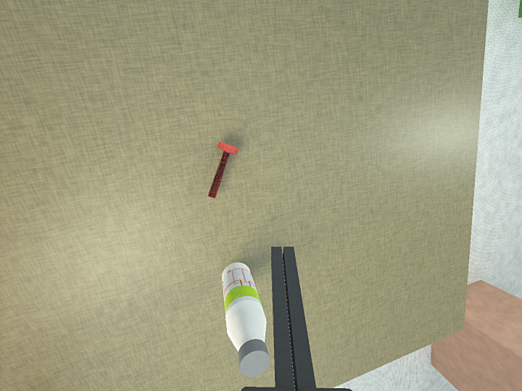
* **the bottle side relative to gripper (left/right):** left
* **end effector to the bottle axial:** 0.035 m
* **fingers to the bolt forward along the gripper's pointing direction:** 0.174 m
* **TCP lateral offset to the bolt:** left 0.070 m
